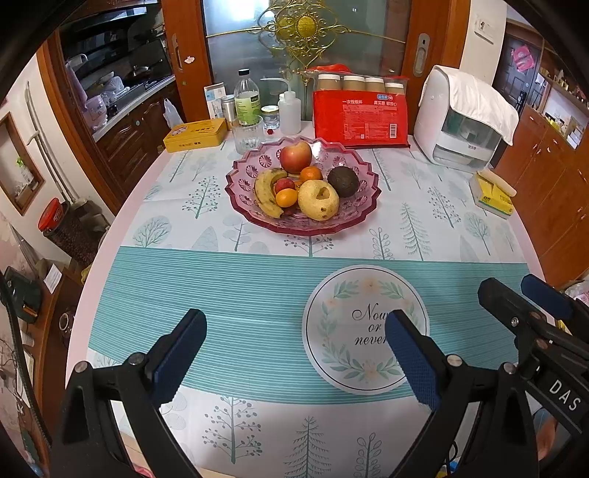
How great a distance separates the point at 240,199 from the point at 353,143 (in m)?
0.345

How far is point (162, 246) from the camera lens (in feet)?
1.271

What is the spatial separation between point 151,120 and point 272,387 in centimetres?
184.7

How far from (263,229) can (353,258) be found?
0.550ft

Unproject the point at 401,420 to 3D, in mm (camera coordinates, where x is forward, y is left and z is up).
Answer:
(225, -153, -244)

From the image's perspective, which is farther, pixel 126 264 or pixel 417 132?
pixel 417 132

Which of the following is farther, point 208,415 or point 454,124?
point 454,124

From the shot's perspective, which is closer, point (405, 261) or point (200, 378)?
point (200, 378)

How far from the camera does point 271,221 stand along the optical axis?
14.75 inches

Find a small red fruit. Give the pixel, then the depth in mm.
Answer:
(284,183), 382 mm

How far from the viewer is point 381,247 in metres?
0.384

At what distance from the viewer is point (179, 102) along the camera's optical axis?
1544mm

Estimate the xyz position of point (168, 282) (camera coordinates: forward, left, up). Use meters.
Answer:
(0.347, 0.215, -0.057)

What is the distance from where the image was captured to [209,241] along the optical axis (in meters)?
0.393

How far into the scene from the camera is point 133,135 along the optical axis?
1.114 metres

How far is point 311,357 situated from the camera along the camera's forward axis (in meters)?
0.286

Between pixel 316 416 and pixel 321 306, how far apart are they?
16.3cm

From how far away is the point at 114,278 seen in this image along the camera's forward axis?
1.135 feet

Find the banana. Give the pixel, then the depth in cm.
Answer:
(266, 193), 38.3 cm
